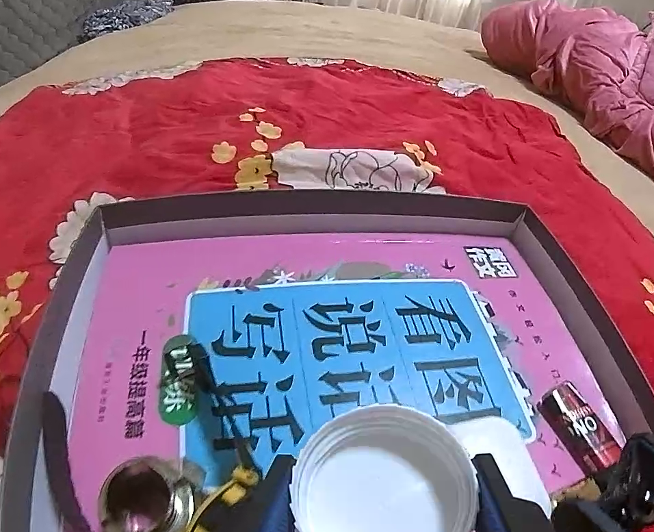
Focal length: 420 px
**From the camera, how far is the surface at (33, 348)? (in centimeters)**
15.9 cm

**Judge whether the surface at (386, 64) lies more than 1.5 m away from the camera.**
No

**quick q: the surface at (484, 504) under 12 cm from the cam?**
Yes

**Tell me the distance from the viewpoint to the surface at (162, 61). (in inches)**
24.3 in

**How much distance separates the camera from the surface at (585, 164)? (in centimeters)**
52.8 cm

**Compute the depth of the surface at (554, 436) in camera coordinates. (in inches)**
6.9 in

